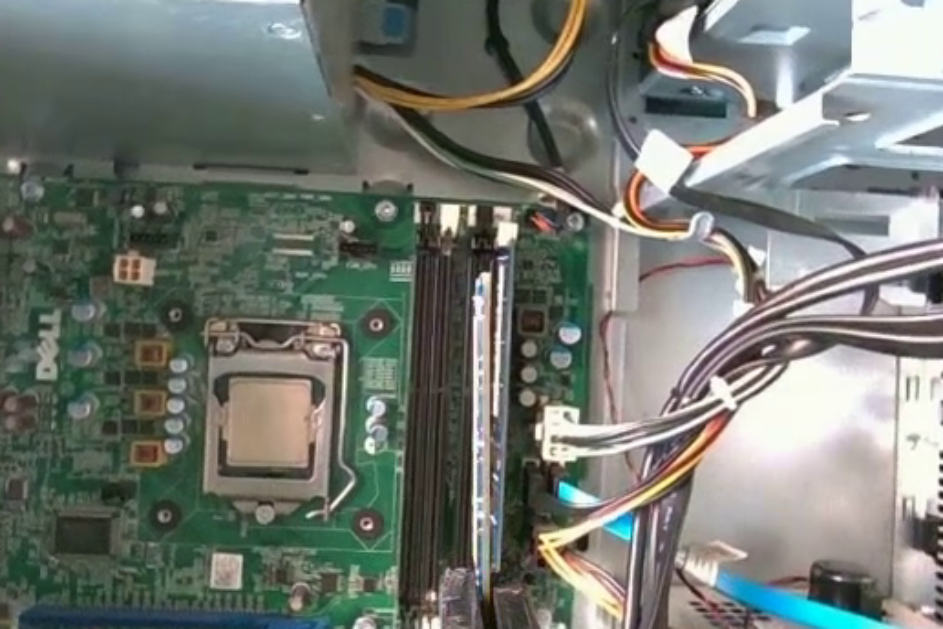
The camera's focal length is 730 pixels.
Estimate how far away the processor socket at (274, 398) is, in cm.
27.1
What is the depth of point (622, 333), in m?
0.294
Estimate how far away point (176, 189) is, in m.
0.273
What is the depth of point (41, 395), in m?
0.268
